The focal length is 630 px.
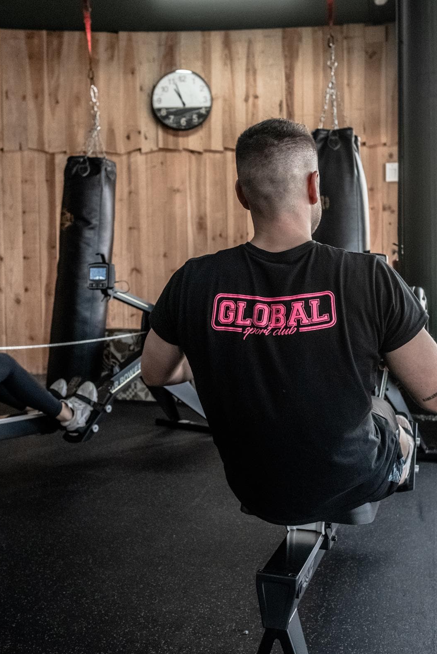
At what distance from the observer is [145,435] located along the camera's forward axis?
350cm

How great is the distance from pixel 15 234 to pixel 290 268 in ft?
14.4

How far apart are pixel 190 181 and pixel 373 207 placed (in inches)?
56.8

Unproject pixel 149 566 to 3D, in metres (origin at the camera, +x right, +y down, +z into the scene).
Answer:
(-0.21, 0.74, 1.96)

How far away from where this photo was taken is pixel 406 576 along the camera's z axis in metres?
1.85

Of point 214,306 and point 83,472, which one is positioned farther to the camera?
point 83,472

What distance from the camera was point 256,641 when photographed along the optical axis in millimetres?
1547

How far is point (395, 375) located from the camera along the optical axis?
1193 millimetres

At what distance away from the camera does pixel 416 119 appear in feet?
11.4

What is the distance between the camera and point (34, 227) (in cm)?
505

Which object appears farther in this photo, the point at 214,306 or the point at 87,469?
the point at 87,469

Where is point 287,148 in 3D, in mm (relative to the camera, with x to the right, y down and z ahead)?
(129, -335, 1167)

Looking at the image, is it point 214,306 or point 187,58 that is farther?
point 187,58

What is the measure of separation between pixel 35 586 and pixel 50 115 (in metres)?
4.04

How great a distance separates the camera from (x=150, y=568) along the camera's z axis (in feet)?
6.38

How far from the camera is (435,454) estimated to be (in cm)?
289

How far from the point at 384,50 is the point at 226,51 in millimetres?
1211

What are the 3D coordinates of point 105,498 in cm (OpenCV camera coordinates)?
(-45, 69, 254)

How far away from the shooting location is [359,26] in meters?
4.69

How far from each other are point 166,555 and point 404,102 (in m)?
2.79

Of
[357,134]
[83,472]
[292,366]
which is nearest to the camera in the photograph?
[292,366]

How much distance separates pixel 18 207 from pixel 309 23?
2696 millimetres

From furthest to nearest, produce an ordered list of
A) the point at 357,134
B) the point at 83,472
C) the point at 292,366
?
the point at 357,134, the point at 83,472, the point at 292,366
